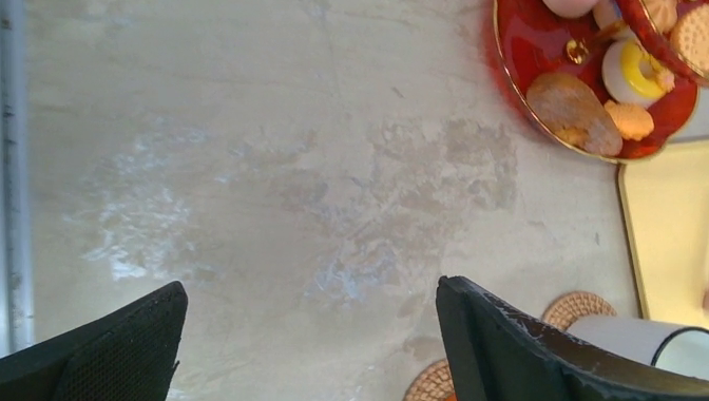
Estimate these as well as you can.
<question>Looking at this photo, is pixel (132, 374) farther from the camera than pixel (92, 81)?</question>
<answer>no</answer>
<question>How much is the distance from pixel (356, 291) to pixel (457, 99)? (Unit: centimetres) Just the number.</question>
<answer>19.4</answer>
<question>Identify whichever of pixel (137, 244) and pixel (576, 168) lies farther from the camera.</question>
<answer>pixel (576, 168)</answer>
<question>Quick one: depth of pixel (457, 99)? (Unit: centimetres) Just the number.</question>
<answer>41.2</answer>
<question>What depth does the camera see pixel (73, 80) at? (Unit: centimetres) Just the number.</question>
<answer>31.9</answer>
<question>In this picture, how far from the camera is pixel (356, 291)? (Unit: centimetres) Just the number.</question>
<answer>36.1</answer>
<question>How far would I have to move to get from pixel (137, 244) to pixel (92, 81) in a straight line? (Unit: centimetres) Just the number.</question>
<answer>12.2</answer>
